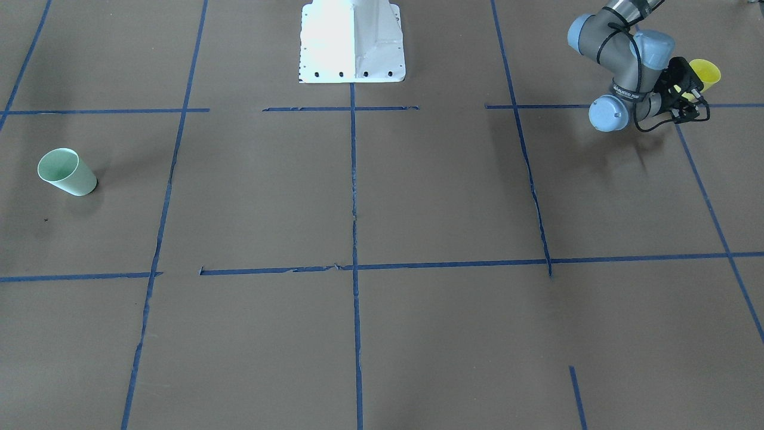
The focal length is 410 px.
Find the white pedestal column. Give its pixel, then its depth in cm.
(343, 42), 99.5 cm
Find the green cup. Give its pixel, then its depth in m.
(63, 168), 0.853 m
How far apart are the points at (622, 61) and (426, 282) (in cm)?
57.7
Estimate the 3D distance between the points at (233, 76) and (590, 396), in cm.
104.5
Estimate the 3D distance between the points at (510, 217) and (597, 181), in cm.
23.8
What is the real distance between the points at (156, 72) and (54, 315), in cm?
59.6
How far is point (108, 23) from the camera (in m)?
1.073
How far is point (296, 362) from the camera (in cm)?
75.7
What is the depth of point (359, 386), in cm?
74.7
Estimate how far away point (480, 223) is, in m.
0.887
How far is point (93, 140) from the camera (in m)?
0.928
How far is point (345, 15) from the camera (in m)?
0.922
